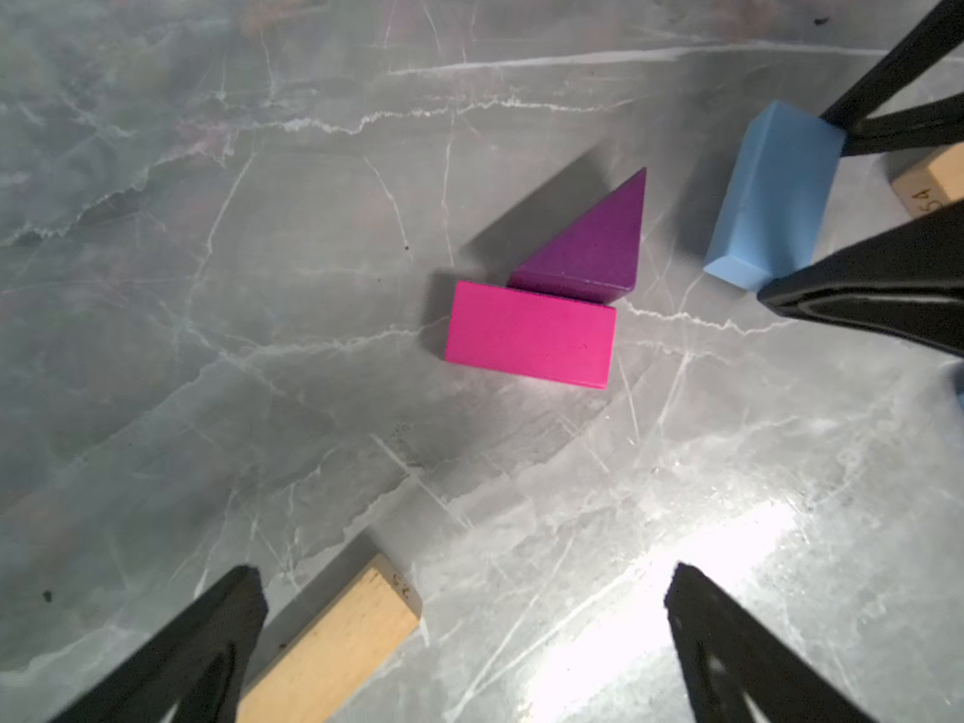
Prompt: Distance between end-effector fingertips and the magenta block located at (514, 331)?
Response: 81 mm, roughly.

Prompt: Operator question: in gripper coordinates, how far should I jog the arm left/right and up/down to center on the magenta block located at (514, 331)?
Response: The gripper should go 14 mm to the right and 24 mm up.

